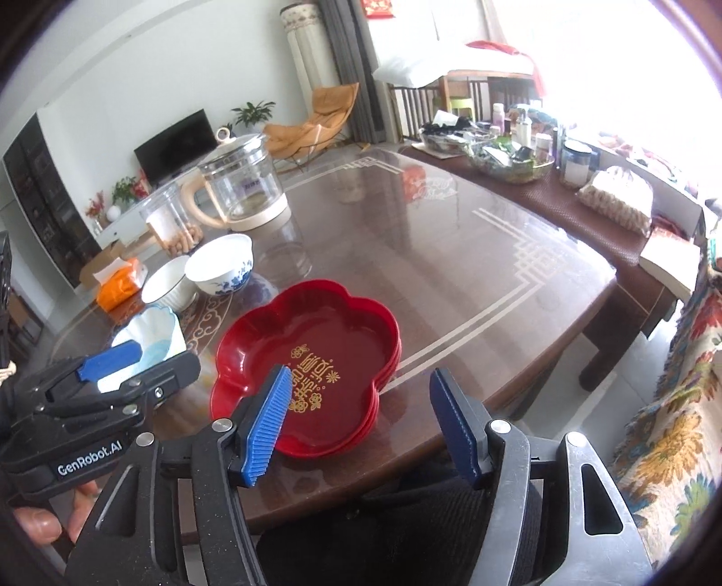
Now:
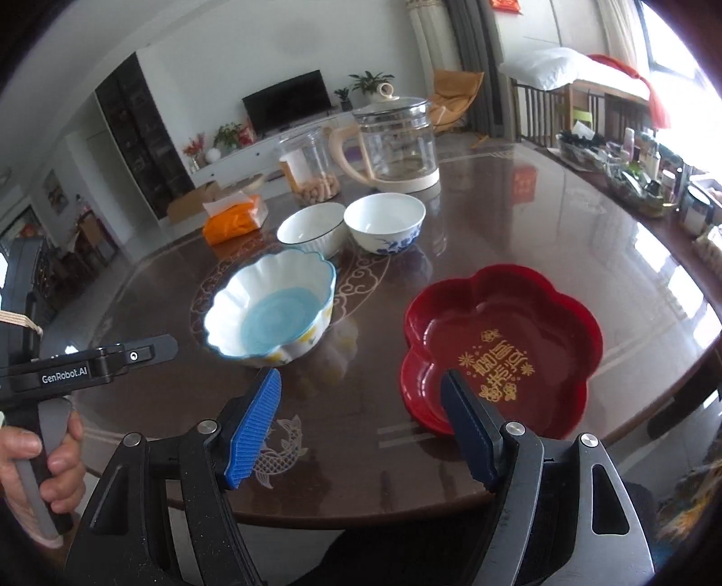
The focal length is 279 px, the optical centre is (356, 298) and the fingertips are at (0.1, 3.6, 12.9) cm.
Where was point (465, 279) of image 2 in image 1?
[265, 306]
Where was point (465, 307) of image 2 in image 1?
[276, 330]
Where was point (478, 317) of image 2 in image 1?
[290, 336]
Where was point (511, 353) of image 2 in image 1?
[317, 364]
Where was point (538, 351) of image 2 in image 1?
[343, 356]
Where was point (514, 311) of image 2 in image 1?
[321, 323]
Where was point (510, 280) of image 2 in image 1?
[310, 295]
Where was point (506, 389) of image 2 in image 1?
[312, 399]
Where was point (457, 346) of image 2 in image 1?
[270, 368]
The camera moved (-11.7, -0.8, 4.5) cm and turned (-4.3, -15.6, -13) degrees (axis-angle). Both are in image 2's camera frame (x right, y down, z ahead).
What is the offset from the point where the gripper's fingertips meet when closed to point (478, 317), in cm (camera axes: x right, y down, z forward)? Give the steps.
In image 1: (290, 336)
Lens distortion: too large to triangulate
Depth ~ 25.8 cm
Right of the camera ~ 12.0 cm
Down from the camera ~ 1.8 cm
From the fingertips = (right, down, depth) - fingertips = (12.0, 1.8, 25.8) - (0.1, 3.6, 12.9) = (11.9, -1.8, 12.9) cm
Between the fingers? no
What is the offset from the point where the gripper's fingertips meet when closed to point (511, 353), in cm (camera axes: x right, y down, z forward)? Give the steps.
In image 1: (317, 364)
Lens distortion: too large to triangulate
Depth ~ 22.0 cm
Right of the camera ~ 13.9 cm
Down from the camera ~ 4.9 cm
From the fingertips = (right, down, depth) - fingertips = (13.9, 4.9, 22.0) - (0.1, 3.6, 12.9) = (13.8, 1.3, 9.1) cm
Between the fingers? no
